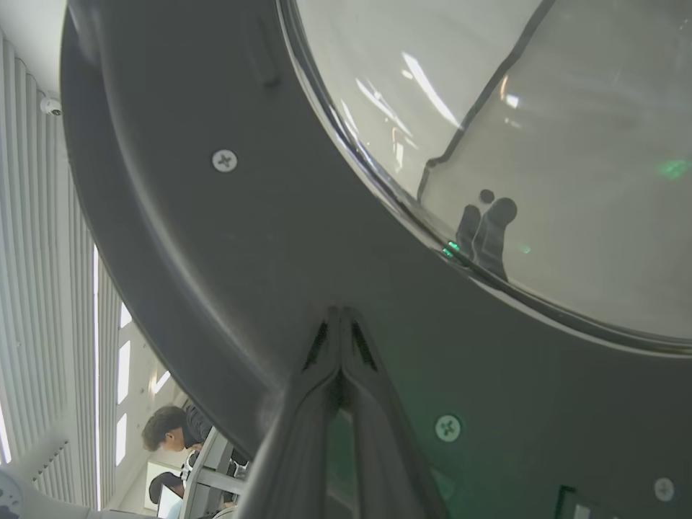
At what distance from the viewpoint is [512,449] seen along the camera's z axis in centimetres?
9.0

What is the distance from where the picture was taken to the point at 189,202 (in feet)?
0.306

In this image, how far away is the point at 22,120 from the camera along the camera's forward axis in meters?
1.640

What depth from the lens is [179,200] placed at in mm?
93

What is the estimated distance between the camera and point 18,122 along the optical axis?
5.362 ft

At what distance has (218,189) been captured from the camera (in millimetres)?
95
